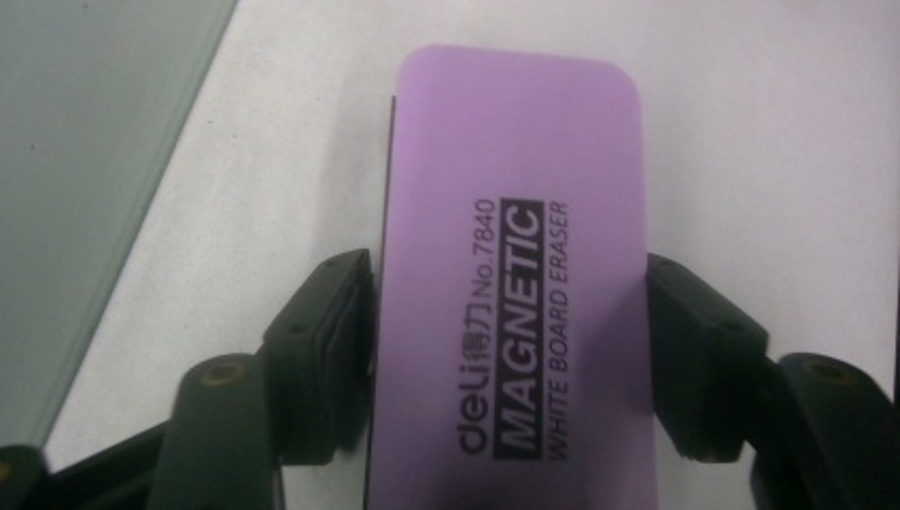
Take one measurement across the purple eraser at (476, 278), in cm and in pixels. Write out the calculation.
Actual size ~ 4.4 cm
Edges: (383, 278), (642, 278)
Apparent size = 642 - 383 = 259 px
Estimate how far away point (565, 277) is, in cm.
7.6
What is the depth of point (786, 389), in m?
0.06
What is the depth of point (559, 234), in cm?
7.7
